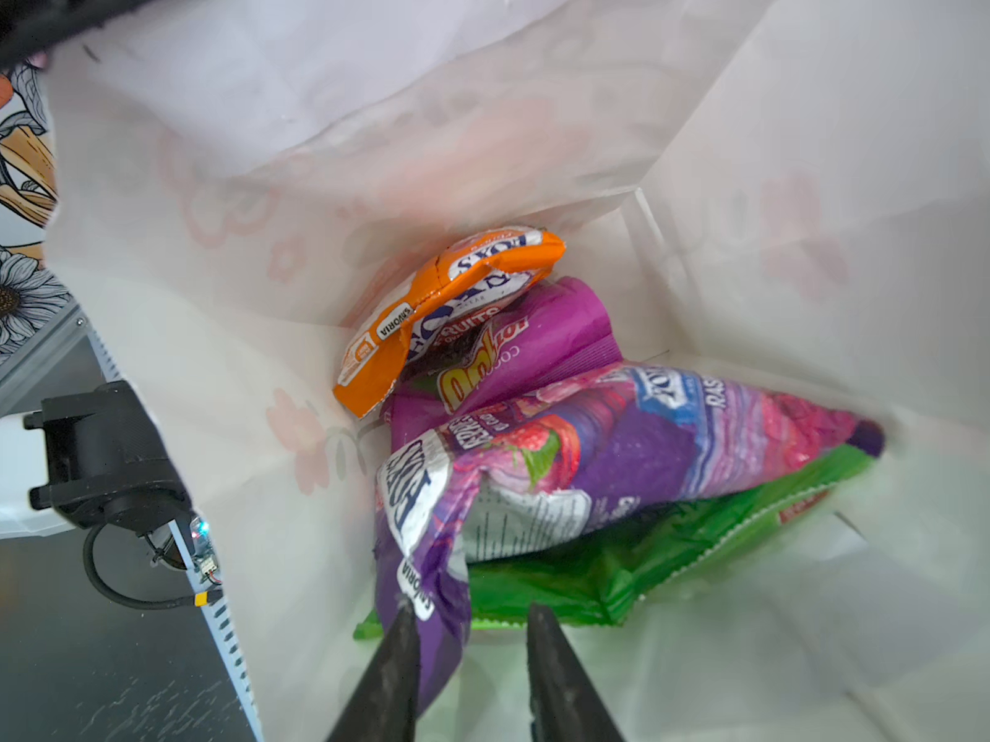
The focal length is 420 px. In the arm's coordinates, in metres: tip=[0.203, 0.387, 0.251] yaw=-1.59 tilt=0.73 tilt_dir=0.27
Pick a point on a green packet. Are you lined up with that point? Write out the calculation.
Green packet: pixel (629, 572)
Where the gripper would land, going straight down: (470, 627)
Gap right in the picture ≈ 0.040 m
Gap up in the picture ≈ 0.006 m
Picture right, in the arm's axes = (cos(yaw), sin(yaw)) = (cos(-1.59), sin(-1.59)) = (-0.019, -1.000)
Picture up, in the arm's axes = (-sin(yaw), cos(yaw)) = (1.000, -0.019)
Move = gap right × picture right + gap up × picture up = 0.040 × (-0.019, -1.000) + 0.006 × (1.000, -0.019) = (0.005, -0.040) m
New position = tip + move = (0.203, 0.387) + (0.005, -0.040) = (0.208, 0.347) m
Distance to move = √(0.005² + (-0.040)²) = 0.040 m
Lined up (within 0.02 m)? 0.040 ≥ 0.02, so no
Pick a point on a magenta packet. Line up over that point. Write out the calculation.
Magenta packet: pixel (538, 334)
Where the gripper would land, going straight down: (470, 627)
Gap right in the picture ≈ 0.012 m
Gap up in the picture ≈ 0.093 m
Picture right, in the arm's axes = (cos(yaw), sin(yaw)) = (cos(-1.59), sin(-1.59)) = (-0.019, -1.000)
Picture up, in the arm's axes = (-sin(yaw), cos(yaw)) = (1.000, -0.019)
Move = gap right × picture right + gap up × picture up = 0.012 × (-0.019, -1.000) + 0.093 × (1.000, -0.019) = (0.093, -0.014) m
New position = tip + move = (0.203, 0.387) + (0.093, -0.014) = (0.296, 0.373) m
Distance to move = √(0.093² + (-0.014)²) = 0.094 m
Already lined up (within 0.02 m)? 0.094 ≥ 0.02, so no
